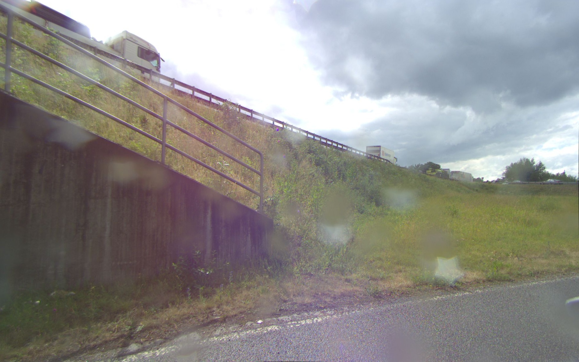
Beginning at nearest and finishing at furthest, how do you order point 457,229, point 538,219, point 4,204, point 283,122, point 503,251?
point 4,204, point 503,251, point 457,229, point 538,219, point 283,122

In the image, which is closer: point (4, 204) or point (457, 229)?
point (4, 204)

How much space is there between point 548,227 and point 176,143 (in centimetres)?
1239

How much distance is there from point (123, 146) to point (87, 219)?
5.51 feet

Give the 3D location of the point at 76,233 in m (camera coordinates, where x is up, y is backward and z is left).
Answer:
(-0.72, -4.45, 3.23)

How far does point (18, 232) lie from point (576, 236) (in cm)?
1310

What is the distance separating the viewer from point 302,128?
2849 cm

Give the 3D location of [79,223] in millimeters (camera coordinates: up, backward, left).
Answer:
(-582, -4454, 3188)

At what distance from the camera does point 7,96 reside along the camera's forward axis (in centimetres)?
412

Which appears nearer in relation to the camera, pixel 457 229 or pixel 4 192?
pixel 4 192

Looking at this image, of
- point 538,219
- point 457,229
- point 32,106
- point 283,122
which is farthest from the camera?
point 283,122

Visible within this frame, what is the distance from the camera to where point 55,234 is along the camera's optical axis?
4297 mm

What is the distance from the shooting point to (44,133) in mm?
4332

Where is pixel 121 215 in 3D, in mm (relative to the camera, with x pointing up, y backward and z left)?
(-493, -4761, 2727)

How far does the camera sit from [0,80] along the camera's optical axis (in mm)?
4955

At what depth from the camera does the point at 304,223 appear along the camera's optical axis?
749 centimetres

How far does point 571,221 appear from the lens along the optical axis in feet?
40.5

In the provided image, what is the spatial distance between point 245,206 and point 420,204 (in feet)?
43.6

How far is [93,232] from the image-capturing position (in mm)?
4526

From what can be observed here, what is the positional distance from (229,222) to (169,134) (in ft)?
14.2

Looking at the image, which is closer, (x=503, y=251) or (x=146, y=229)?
(x=146, y=229)

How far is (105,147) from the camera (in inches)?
186

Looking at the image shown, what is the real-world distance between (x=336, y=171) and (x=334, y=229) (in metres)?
11.4
